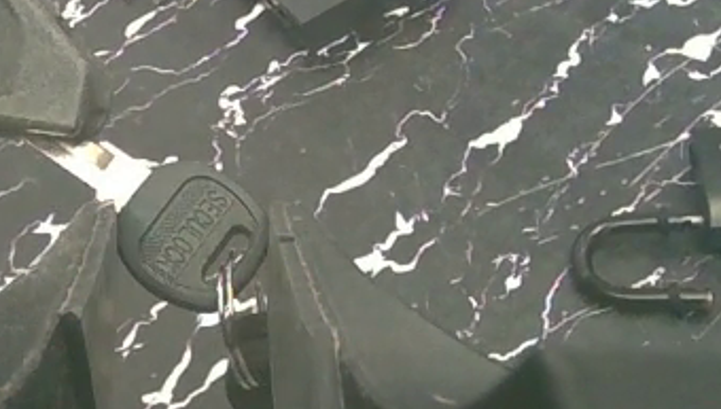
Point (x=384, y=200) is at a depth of 17.8 in.
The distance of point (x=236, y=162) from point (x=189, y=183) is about 13.3 in.
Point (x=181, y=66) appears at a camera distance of 21.0 in.
